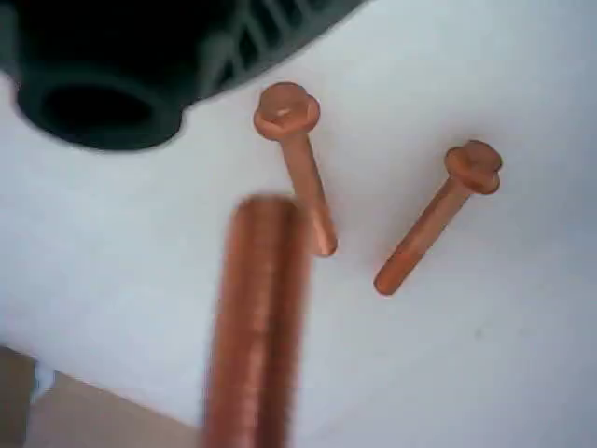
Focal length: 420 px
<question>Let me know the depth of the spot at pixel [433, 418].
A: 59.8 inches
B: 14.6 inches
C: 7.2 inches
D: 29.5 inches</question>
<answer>C</answer>
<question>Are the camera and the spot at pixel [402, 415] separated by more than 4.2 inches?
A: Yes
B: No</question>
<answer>A</answer>
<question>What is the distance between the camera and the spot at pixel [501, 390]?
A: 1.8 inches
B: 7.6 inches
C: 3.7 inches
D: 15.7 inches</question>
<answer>B</answer>
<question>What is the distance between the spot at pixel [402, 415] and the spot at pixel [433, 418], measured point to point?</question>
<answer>0.5 inches</answer>
